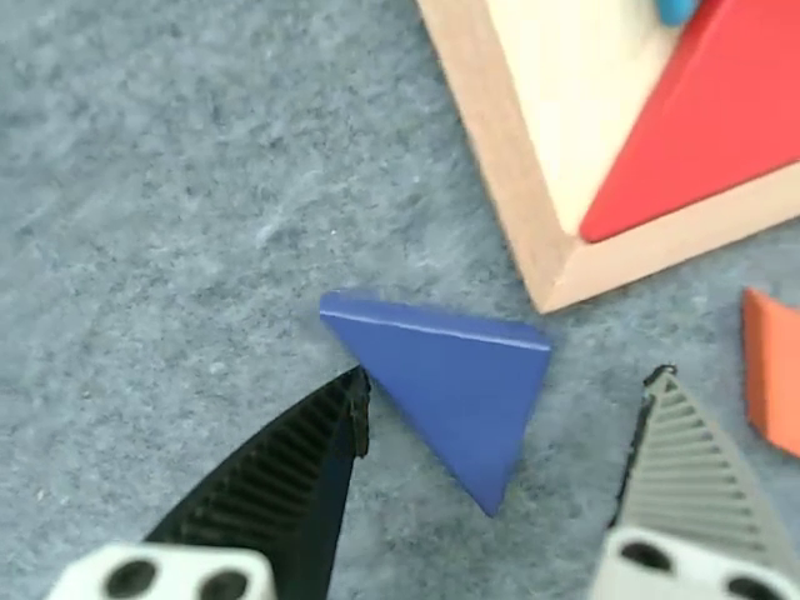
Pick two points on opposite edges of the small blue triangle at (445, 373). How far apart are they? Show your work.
Physical size ≈ 2.9 cm
Edges: (402, 410), (508, 321)
Size in the image = sqrt((508 - 402)^2 + (410 - 321)^2) = 138 px
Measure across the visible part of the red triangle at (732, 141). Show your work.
Physical size ≈ 2.5 cm
Edges: (650, 97), (779, 166)
Size in the image = sqrt((779 - 650)^2 + (166 - 97)^2) = 146 px
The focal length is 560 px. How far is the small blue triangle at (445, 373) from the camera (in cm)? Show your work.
Distance = focal length * physical size / size in the image = 560 * 2.9 / 138 = 11.8 cm
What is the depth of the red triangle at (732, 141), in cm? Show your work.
Distance = focal length * physical size / size in the image = 560 * 2.5 / 146 = 9.6 cm
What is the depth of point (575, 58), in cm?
9.7
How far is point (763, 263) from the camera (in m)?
0.114
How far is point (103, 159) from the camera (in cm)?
10.8
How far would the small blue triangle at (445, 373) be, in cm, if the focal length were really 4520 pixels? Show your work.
Distance = focal length * physical size / size in the image = 4520 * 2.9 / 138 = 95.0 cm
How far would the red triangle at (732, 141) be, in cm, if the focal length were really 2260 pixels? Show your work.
Distance = focal length * physical size / size in the image = 2260 * 2.5 / 146 = 38.7 cm
